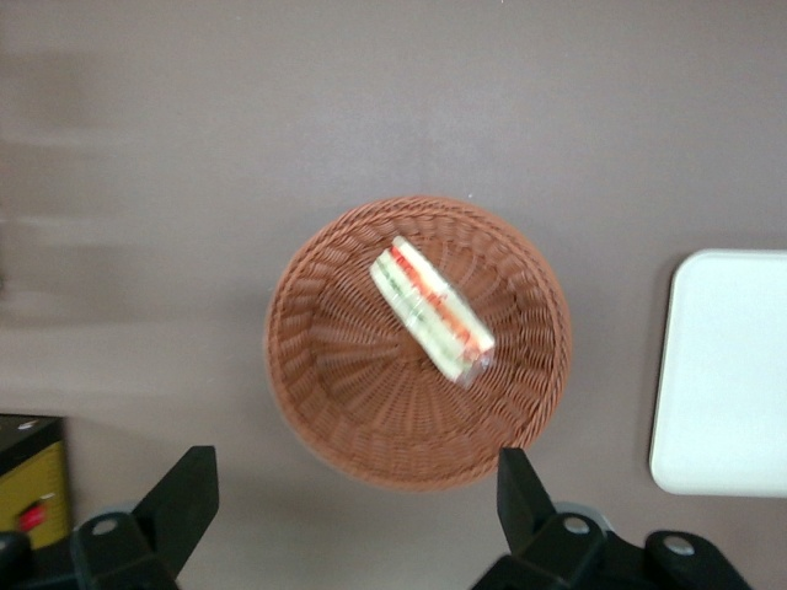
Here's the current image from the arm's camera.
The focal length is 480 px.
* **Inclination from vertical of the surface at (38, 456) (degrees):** 2
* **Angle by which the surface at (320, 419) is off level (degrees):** 53
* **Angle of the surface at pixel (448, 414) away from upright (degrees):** 89
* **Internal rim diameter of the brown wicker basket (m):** 0.274
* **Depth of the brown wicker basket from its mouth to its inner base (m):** 0.045
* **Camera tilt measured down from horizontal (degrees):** 81
